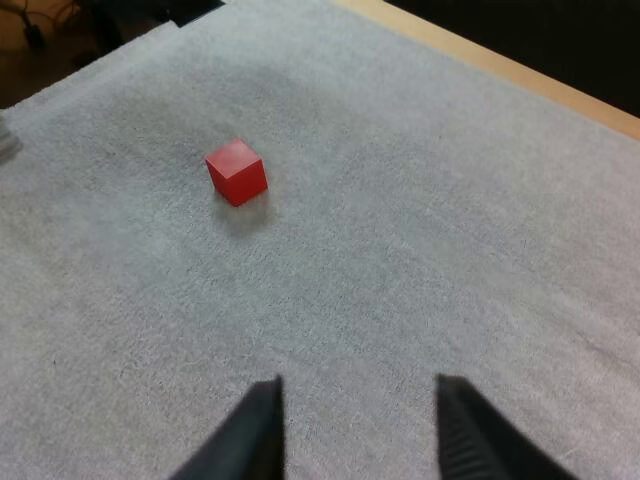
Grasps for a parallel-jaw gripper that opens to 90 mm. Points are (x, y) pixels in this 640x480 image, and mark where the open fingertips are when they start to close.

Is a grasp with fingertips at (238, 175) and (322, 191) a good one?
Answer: No

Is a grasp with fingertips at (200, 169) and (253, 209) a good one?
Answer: Yes

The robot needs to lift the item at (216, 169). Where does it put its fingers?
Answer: [[202, 203], [270, 156]]

